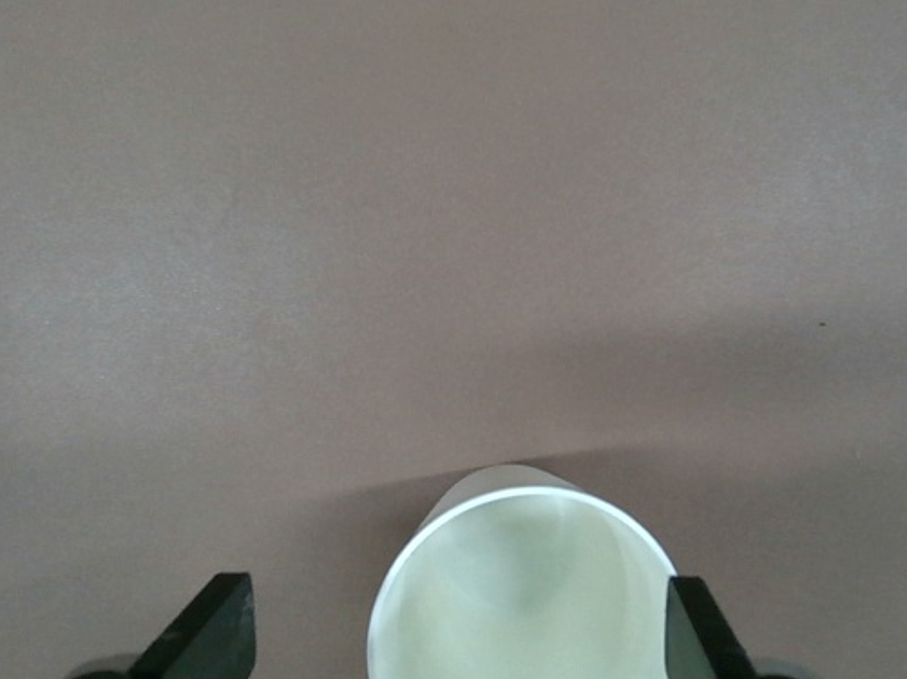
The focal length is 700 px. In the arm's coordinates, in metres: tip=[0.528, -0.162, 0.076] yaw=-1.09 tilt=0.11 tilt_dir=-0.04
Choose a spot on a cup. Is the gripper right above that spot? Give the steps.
Cup: pixel (520, 618)
Spot straight below the gripper: (462, 529)
Gap right in the picture ≈ 0.020 m
Gap up in the picture ≈ -0.032 m
Picture right, in the arm's axes = (cos(yaw), sin(yaw)) = (cos(-1.09), sin(-1.09)) = (0.462, -0.887)
Picture up, in the arm's axes = (-sin(yaw), cos(yaw)) = (0.887, 0.462)
Move = gap right × picture right + gap up × picture up = 0.020 × (0.462, -0.887) + (-0.032) × (0.887, 0.462) = (-0.019, -0.033) m
Goal = tip + move = (0.528, -0.162) + (-0.019, -0.033) = (0.509, -0.195) m
Distance to move = √((-0.019)² + (-0.033)²) = 0.038 m
Lined up (within 0.02 m)? 0.038 ≥ 0.02, so no
